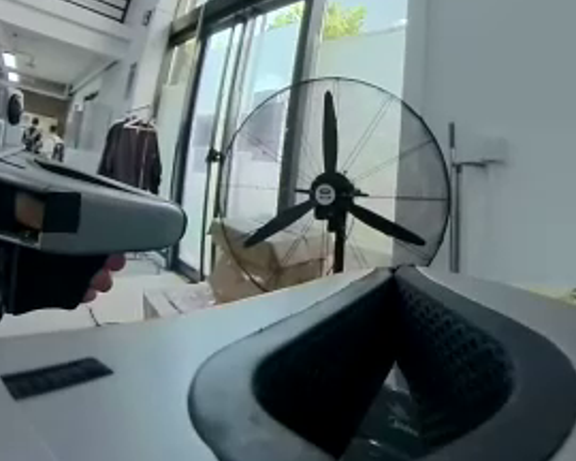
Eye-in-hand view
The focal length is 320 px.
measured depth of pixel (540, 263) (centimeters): 82.5
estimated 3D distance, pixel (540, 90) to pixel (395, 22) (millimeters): 1000
